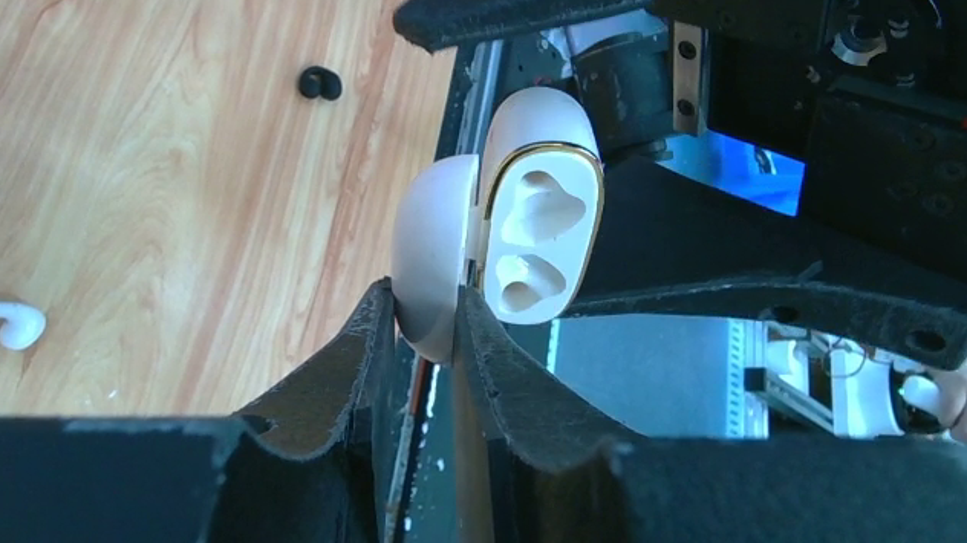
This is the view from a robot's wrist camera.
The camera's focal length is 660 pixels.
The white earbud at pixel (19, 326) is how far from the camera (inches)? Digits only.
10.7

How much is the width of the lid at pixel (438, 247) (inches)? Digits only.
0.5

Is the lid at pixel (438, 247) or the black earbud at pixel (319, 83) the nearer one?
lid

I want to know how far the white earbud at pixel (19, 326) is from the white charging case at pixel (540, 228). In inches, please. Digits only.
9.4

